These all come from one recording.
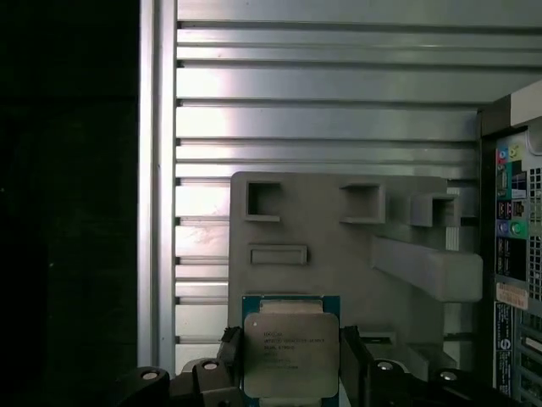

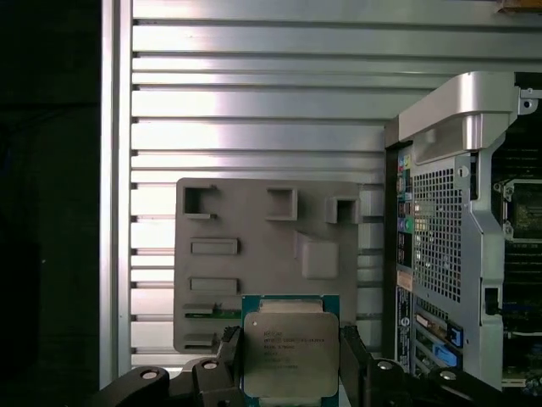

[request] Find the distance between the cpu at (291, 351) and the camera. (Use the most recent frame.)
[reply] Roughly 0.150m.
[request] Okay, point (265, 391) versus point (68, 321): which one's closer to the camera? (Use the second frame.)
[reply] Point (265, 391).
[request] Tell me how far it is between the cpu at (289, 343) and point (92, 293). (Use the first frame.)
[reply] Roughly 1.205m.
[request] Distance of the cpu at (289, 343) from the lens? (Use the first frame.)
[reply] Roughly 0.150m.
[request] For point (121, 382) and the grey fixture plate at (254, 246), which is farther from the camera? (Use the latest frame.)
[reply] The grey fixture plate at (254, 246).
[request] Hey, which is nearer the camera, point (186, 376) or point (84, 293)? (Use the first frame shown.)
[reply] Point (186, 376).
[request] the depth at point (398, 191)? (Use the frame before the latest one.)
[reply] Roughly 0.335m.
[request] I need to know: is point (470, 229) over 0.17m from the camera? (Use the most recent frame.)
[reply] Yes.
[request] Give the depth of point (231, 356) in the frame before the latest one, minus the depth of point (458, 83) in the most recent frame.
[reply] -0.124m.
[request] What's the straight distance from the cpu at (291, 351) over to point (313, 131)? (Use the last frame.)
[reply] Roughly 0.304m.
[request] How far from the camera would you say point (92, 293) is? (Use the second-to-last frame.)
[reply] Roughly 1.155m.
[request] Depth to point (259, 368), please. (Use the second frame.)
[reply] Roughly 0.150m.
